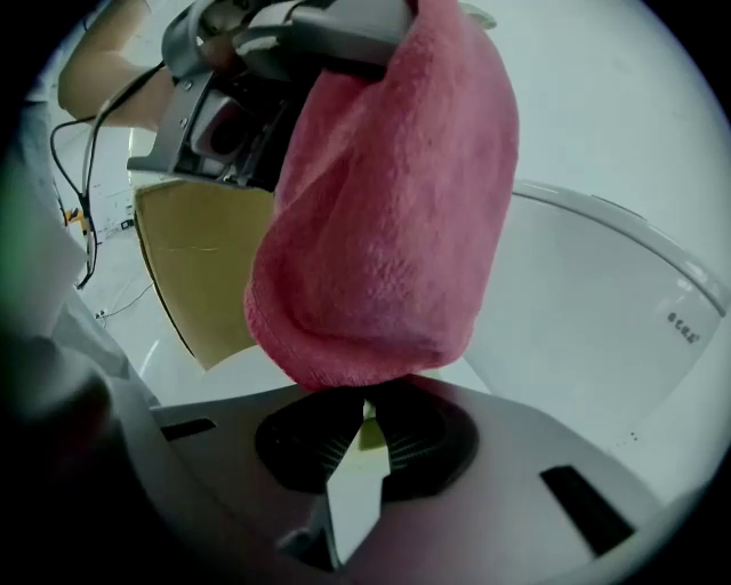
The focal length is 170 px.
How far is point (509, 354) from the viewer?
0.21 metres

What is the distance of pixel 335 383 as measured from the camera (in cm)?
8.0

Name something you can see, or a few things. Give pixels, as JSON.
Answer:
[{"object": "cloth", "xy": [388, 195]}]

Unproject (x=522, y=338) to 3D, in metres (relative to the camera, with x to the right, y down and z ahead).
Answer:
(0.224, 0.076, 0.194)

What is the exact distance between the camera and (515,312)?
8.14 inches

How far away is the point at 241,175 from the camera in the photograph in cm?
8.5

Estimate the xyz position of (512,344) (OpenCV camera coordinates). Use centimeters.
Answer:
(21.9, 8.8, 20.8)

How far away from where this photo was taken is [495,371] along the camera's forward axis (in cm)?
23.0

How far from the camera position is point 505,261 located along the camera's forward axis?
224mm

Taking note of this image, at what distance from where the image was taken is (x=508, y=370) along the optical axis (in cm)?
20.7

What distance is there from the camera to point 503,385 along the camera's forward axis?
212 millimetres
